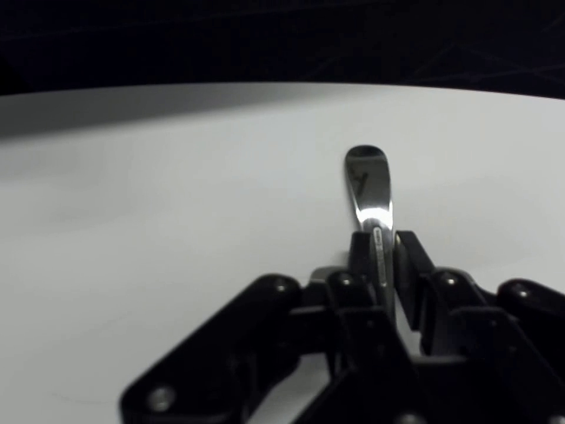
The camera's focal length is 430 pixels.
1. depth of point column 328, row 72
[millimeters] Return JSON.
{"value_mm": 1083}
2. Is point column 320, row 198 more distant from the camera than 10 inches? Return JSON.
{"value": false}
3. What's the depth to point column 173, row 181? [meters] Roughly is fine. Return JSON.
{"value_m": 0.19}
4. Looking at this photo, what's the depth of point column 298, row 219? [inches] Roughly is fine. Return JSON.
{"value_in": 7}
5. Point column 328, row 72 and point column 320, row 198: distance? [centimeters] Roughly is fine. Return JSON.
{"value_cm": 97}
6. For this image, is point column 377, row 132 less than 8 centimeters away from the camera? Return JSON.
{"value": false}
